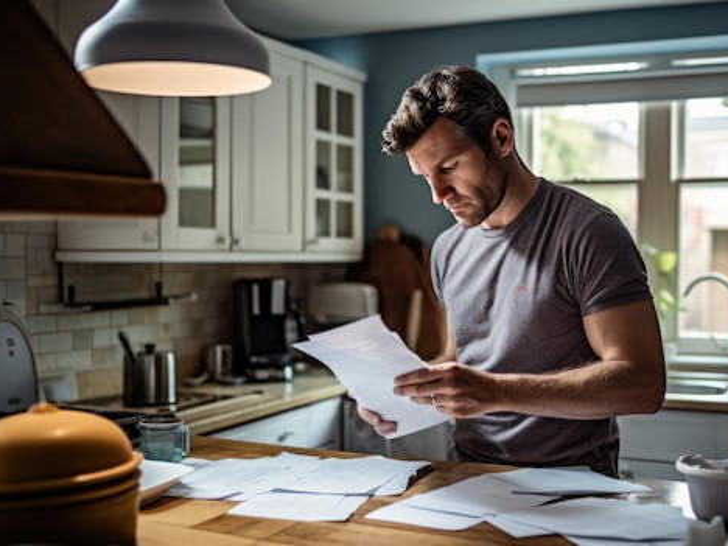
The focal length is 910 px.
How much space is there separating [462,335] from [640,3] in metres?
2.31

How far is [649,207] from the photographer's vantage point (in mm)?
4237

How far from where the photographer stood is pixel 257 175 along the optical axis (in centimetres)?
371

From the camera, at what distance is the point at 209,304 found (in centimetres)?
399

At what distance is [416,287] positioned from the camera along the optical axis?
437 cm

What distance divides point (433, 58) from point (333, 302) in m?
1.28

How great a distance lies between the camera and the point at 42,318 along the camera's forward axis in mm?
3152

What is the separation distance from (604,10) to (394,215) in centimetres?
138

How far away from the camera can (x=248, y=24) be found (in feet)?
14.1

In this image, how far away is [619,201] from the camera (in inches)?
170

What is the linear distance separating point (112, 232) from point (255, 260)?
76cm

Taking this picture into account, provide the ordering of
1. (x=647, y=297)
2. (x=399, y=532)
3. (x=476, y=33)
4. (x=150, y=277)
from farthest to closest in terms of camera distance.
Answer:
(x=476, y=33)
(x=150, y=277)
(x=647, y=297)
(x=399, y=532)

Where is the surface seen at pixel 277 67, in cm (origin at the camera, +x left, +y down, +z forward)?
(36, -86, 380)

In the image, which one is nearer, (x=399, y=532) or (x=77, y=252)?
(x=399, y=532)

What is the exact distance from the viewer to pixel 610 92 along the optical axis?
4.21m

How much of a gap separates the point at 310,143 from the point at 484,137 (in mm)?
2082

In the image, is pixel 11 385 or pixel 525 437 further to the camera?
pixel 11 385

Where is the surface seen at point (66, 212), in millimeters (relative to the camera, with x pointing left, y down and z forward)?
(361, -74, 1120)

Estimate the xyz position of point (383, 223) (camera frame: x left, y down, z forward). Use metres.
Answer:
(-0.10, -0.25, 4.56)

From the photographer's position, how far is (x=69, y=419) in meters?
1.30

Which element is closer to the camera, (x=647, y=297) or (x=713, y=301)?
(x=647, y=297)

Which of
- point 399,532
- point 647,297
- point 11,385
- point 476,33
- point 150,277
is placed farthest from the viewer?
point 476,33

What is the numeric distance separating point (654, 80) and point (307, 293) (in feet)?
6.43
